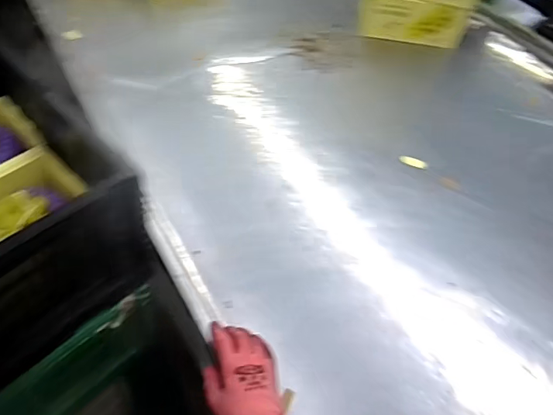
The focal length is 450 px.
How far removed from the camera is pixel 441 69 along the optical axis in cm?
111.3

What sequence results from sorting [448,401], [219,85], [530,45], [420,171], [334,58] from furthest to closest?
[530,45] > [334,58] > [219,85] > [420,171] > [448,401]

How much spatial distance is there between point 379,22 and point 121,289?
0.882 m

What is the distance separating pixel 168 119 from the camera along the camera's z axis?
3.021ft

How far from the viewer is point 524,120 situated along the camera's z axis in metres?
1.007

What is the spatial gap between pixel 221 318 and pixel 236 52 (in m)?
0.744

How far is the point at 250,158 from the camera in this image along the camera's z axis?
92.0 cm

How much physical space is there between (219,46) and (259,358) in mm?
861

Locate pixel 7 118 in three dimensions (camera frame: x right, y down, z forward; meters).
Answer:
(-0.400, -0.132, 0.618)

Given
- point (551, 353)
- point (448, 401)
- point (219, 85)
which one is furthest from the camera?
point (219, 85)

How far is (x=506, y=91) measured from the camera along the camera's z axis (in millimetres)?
1049

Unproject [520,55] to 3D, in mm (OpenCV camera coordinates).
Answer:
(651, -414, 1280)

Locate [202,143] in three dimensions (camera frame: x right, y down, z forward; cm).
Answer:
(-15.9, -13.5, 93.2)

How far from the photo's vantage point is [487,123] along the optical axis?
1.031m

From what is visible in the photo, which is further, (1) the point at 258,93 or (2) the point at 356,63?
(2) the point at 356,63

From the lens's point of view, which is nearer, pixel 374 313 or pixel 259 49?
pixel 374 313

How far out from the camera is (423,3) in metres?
1.067

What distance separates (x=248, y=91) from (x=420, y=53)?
437mm

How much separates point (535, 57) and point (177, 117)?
0.942m

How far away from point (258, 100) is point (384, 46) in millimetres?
360

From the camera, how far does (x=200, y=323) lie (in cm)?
58.4

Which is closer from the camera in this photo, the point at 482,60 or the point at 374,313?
the point at 374,313

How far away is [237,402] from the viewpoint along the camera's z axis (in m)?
0.505
